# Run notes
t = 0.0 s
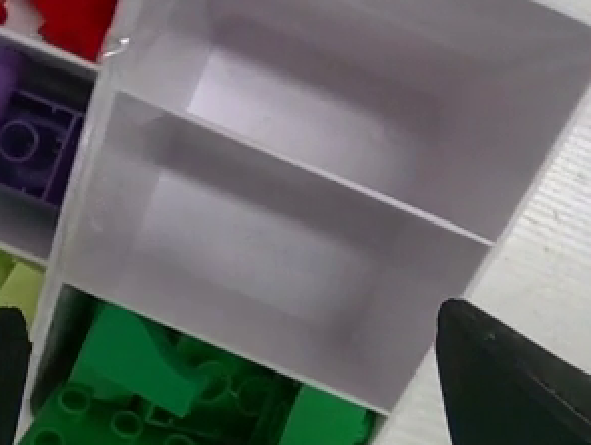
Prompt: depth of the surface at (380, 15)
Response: 208 mm.

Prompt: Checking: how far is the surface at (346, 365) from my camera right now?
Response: 230 mm.

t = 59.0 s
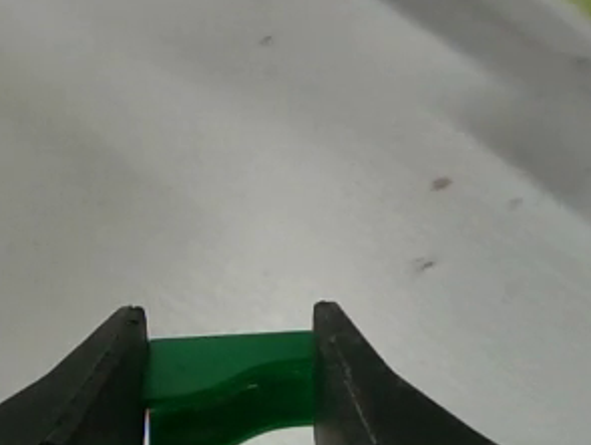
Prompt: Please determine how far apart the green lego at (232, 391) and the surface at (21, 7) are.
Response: 154 mm.

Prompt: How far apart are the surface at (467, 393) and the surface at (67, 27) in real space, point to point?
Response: 176 mm.

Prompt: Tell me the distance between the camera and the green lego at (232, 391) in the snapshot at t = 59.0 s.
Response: 142 mm.

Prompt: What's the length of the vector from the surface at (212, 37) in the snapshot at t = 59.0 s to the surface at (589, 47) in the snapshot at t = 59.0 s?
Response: 109 mm.

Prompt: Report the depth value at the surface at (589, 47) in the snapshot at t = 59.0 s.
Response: 188 mm.

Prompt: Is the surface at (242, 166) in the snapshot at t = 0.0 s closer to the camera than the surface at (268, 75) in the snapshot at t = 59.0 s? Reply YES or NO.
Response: NO.

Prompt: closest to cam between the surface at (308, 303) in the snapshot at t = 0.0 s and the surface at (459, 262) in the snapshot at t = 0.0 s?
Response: The surface at (459, 262) in the snapshot at t = 0.0 s.

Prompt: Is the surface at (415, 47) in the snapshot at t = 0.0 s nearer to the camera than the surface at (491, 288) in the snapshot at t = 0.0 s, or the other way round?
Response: The surface at (415, 47) in the snapshot at t = 0.0 s.

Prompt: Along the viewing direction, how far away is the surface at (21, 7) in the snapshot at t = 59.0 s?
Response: 238 mm.

